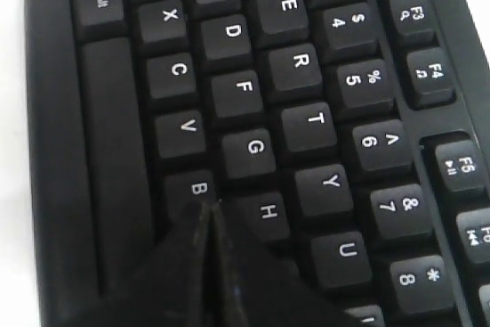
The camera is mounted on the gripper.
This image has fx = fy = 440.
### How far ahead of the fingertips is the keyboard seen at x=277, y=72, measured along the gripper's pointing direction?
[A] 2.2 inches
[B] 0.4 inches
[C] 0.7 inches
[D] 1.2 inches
D

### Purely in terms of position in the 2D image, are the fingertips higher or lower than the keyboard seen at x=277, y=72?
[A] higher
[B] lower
B

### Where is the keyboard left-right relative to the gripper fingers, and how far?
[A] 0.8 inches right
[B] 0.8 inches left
A

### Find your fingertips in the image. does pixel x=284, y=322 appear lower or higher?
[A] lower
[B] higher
A

